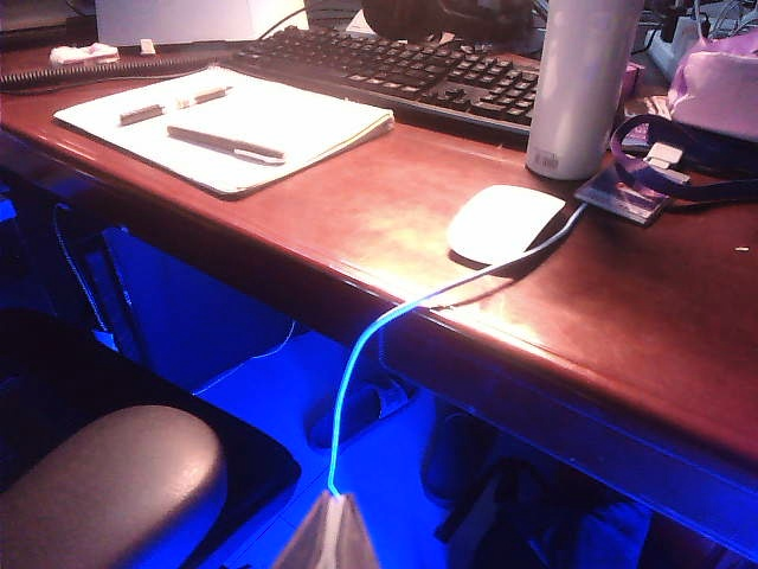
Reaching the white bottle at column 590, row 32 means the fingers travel 6.0 inches to the right, 2.0 inches up and 14.8 inches forward.
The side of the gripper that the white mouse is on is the right.
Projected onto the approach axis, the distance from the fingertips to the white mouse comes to 11.7 inches.
